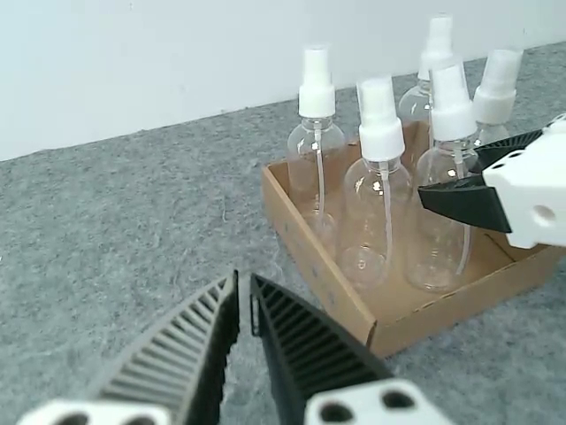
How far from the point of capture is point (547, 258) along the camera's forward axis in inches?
9.70

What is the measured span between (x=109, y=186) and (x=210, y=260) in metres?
0.135

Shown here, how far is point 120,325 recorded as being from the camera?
0.261m

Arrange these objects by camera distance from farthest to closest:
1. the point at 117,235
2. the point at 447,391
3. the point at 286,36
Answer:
the point at 286,36, the point at 117,235, the point at 447,391

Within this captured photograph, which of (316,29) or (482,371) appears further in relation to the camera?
(316,29)

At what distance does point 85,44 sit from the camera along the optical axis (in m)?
0.381

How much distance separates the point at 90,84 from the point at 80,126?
1.90 inches

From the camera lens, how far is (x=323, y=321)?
10.4 cm

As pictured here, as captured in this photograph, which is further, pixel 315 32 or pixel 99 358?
pixel 315 32

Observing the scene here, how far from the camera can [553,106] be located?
17.70 inches

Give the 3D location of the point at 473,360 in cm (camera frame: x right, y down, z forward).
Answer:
(11.0, 8.3, 22.9)

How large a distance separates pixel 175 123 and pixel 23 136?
155 mm

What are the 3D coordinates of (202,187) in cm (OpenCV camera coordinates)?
(-6.8, -2.5, 34.5)

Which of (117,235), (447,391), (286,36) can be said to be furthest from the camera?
(286,36)

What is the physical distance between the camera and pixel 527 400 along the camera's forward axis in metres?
0.213

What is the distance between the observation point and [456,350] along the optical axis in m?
0.234

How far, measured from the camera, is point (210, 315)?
106 mm

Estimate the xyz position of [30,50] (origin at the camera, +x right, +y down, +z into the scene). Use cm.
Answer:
(-23.4, -15.3, 37.1)

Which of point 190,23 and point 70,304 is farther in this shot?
point 190,23

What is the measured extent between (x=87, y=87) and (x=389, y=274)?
0.345 metres

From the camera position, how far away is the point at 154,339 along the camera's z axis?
9.7cm

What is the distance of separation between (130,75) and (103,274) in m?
0.224

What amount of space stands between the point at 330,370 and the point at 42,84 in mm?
424
